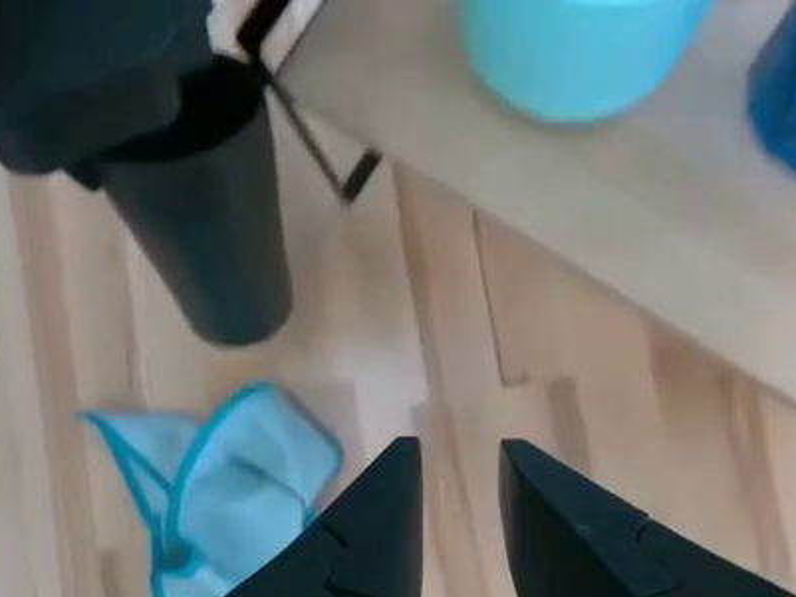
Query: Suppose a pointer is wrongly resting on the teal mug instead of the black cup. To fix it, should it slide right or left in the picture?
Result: left
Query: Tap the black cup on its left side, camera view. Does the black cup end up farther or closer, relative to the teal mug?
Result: closer
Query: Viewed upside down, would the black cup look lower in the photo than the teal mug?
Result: no
